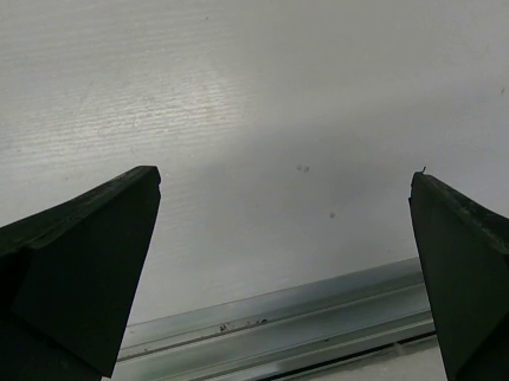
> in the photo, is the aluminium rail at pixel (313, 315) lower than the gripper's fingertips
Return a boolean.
True
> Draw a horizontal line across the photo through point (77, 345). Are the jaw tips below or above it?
Above
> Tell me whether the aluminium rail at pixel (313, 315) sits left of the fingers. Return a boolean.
False
